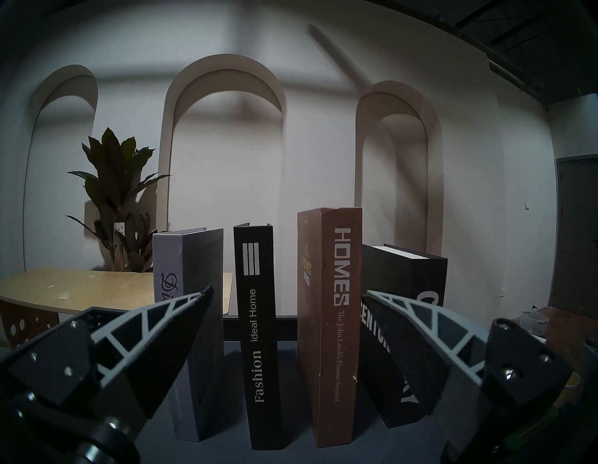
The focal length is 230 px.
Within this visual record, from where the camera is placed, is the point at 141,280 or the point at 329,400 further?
the point at 141,280

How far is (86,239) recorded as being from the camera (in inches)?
49.46

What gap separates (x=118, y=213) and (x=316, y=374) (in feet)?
4.685

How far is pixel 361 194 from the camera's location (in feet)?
5.867

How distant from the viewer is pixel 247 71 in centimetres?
155.9

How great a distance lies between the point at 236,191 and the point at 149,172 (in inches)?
22.38

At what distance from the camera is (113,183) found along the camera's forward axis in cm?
107.6

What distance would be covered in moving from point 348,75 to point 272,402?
1.902 metres

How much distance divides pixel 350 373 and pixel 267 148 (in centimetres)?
162.1

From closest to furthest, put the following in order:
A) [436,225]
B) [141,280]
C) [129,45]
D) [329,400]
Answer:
[329,400] → [141,280] → [129,45] → [436,225]

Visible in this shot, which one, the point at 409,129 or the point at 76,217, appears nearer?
the point at 76,217

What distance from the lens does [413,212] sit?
1.877m

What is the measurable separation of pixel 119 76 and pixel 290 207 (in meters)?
1.466

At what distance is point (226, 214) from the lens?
5.259 ft

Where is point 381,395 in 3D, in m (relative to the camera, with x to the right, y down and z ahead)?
(0.116, 0.217, 0.269)

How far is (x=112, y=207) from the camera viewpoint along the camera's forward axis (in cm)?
118.2

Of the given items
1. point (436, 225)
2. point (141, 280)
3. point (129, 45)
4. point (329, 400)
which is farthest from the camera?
point (436, 225)

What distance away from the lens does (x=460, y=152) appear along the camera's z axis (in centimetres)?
173.8

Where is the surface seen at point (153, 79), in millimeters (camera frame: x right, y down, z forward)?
(-918, -983, 1293)

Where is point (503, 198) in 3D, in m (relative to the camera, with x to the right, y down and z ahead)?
(1.987, -0.299, 1.853)

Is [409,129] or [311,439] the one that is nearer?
[311,439]

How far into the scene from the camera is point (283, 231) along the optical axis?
1.489 meters

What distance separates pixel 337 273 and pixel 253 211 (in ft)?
4.828
